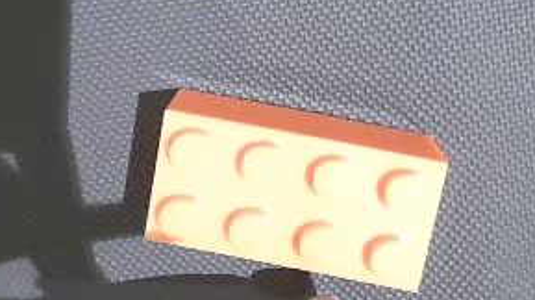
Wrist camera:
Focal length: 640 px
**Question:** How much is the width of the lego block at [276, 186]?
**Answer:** 20 mm

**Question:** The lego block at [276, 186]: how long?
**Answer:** 36 mm

